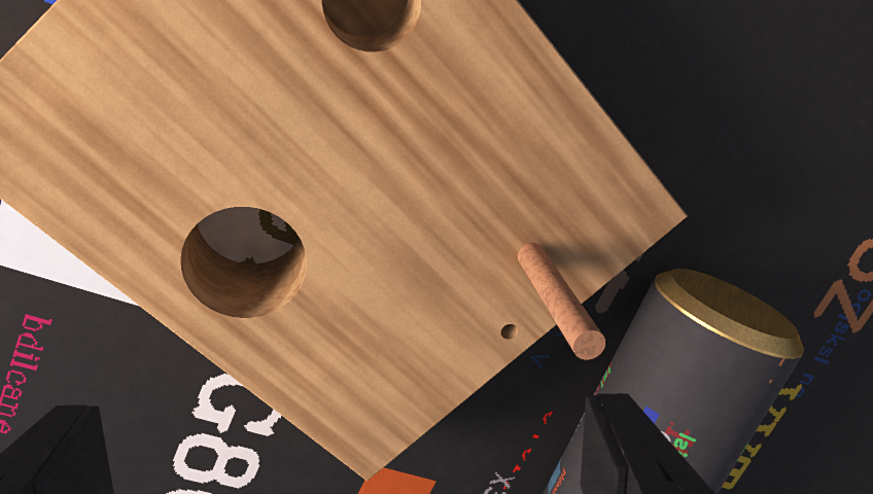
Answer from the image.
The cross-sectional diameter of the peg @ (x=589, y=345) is 8 mm.
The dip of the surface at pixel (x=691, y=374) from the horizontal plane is 39 degrees.
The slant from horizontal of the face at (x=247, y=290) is 90 degrees.
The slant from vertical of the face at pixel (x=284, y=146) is 90 degrees.
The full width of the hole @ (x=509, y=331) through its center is 5 mm.
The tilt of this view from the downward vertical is 26 degrees.
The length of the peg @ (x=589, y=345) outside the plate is 52 mm.
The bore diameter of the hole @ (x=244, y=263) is 35 mm.
